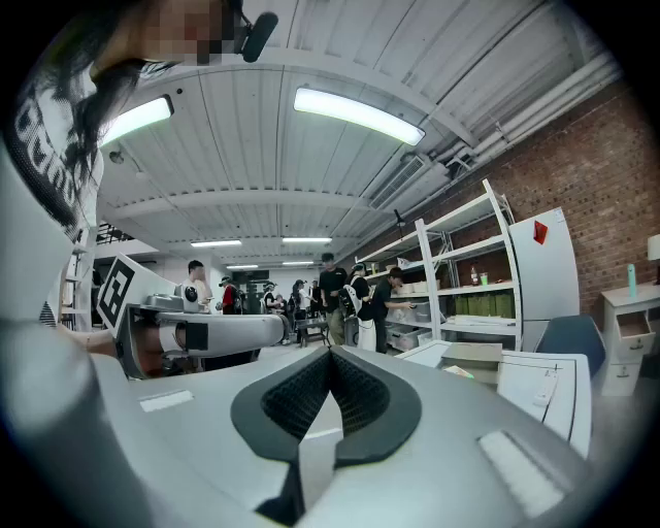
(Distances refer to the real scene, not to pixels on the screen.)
Q: Determine the distance from the spot at pixel column 422, row 191 to the spot at pixel column 275, row 331.
A: 2.82 meters
Q: What's the distance to the spot at pixel column 275, row 331 from the camera position?
A: 0.13 meters
Q: Is the spot at pixel column 361, row 333 or is the spot at pixel column 260, row 201 the farther one from the camera?
A: the spot at pixel column 260, row 201
Q: Is the spot at pixel column 273, row 351 farther from the camera than the spot at pixel column 462, row 264, or is it the other way around?
A: the spot at pixel column 273, row 351
